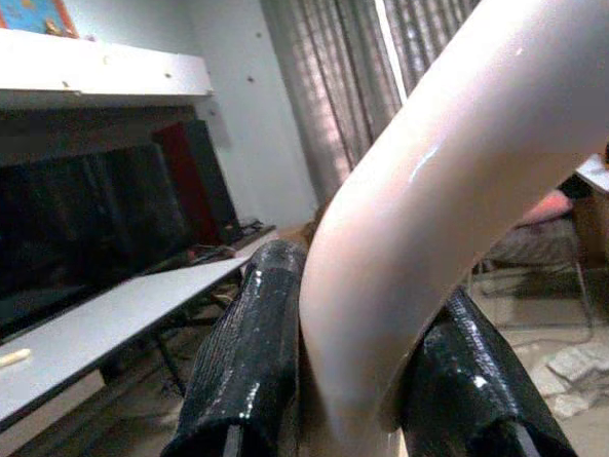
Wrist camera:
What depth would a depth sensor at the camera report for pixel x=401, y=416? (Unit: centimetres) Leave out the unit. 6.8
i need the depth for pixel x=398, y=340
(Unit: centimetres) Leave out the unit. 6.4
I'd like the distance from the camera to pixel x=303, y=380. (Unit: centimetres) Leave out the unit. 6.6
Looking at this photo, what's the depth of pixel x=314, y=353? (Unit: centimetres) Leave out the unit. 6.5
Relative to the camera, is pixel x=211, y=282 nearer than pixel x=405, y=344? no
depth from camera for pixel x=423, y=367
(Unit: centimetres) Leave out the unit. 6.1
how far pixel x=398, y=340 from pixel x=303, y=380
(Unit: centimetres) Leave out the unit. 1.6
How far is pixel x=405, y=344 located from pixel x=401, y=416? (Unit: centimetres) Leave out the unit. 1.3
